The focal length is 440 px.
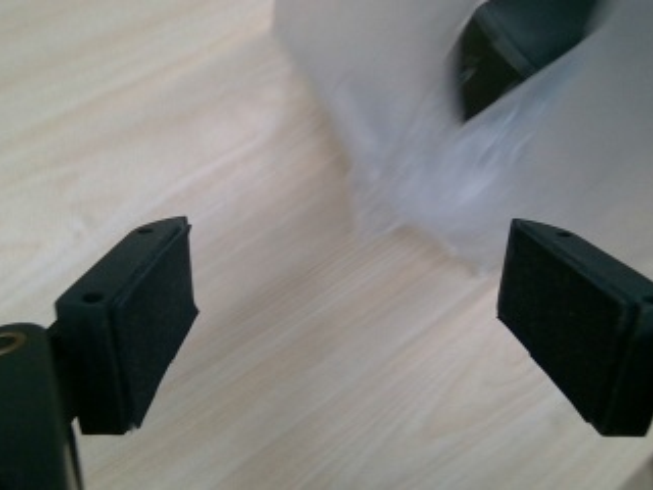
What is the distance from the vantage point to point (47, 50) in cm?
21.9

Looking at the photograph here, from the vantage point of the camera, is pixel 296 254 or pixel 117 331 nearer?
pixel 117 331

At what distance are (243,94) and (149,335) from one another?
0.174m

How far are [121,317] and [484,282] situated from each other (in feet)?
0.599

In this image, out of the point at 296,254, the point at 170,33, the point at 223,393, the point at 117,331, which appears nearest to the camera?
the point at 117,331

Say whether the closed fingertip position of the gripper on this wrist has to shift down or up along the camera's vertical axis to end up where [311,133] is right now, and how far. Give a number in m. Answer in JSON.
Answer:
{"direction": "up", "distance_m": 0.059}

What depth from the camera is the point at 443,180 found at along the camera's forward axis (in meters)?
0.228

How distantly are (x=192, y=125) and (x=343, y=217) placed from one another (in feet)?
0.288

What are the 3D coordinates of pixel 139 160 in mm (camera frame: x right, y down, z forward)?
(-90, -41, 210)

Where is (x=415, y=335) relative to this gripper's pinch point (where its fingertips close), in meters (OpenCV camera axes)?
(0.033, 0.040, 0.093)

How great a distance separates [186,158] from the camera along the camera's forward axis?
0.213 meters

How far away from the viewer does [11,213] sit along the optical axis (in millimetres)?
195

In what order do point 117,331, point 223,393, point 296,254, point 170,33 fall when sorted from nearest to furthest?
point 117,331 < point 223,393 < point 296,254 < point 170,33

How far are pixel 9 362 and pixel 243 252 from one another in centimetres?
14.3

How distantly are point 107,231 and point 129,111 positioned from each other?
0.062 m

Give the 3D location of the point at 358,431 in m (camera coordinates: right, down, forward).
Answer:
(0.013, 0.080, 0.190)

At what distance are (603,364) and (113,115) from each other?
222mm

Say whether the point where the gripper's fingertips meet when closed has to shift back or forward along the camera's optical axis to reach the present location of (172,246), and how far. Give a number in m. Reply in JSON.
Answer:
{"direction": "back", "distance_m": 0.021}

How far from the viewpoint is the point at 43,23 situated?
22.3cm

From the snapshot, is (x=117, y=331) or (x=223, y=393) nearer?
(x=117, y=331)

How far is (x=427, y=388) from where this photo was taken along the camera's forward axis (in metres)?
0.199

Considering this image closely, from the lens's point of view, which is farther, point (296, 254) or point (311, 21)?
point (311, 21)

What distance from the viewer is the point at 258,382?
0.623 feet

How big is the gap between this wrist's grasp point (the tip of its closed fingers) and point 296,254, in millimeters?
98

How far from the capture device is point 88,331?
0.068 m

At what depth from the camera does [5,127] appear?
8.09 inches

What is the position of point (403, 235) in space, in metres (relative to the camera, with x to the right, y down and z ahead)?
(0.037, -0.004, 0.217)
